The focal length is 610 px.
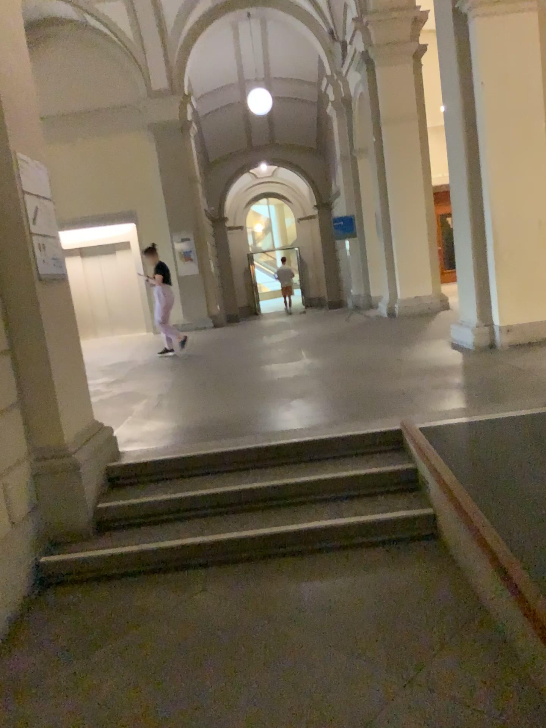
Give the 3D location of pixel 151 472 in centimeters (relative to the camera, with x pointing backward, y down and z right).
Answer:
(-371, 67, -75)

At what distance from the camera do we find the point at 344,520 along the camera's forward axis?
3.10 m

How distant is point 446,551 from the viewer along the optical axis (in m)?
2.87

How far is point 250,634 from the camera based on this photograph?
2459 mm

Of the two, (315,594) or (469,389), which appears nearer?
(315,594)

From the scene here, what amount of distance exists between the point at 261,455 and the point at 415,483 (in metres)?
0.91

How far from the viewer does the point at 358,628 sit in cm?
241

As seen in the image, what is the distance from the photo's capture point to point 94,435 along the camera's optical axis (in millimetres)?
3609

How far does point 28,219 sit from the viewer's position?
324cm

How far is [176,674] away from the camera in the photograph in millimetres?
2266

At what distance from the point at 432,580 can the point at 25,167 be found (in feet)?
9.47

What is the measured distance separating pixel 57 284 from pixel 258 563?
6.41 ft

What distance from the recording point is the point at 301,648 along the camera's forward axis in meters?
2.33

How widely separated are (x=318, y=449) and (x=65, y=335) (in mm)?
1663

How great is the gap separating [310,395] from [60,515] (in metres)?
2.17

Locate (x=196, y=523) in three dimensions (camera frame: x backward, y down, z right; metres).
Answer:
(-3.32, 0.88, -0.43)

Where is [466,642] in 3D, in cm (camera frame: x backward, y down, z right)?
(-224, 103, 71)

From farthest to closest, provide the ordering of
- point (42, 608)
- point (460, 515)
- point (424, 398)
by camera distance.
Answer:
1. point (424, 398)
2. point (42, 608)
3. point (460, 515)

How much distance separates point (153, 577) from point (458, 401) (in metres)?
2.27

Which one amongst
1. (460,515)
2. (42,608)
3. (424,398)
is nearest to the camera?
(460,515)

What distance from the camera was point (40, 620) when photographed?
278 centimetres

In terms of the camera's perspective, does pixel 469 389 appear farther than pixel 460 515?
Yes
